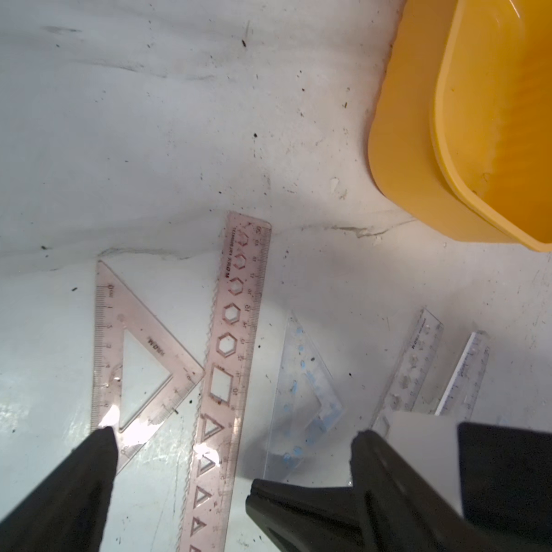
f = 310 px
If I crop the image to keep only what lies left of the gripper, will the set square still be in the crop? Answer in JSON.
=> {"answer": "yes"}
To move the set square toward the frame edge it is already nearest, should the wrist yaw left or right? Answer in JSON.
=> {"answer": "right"}
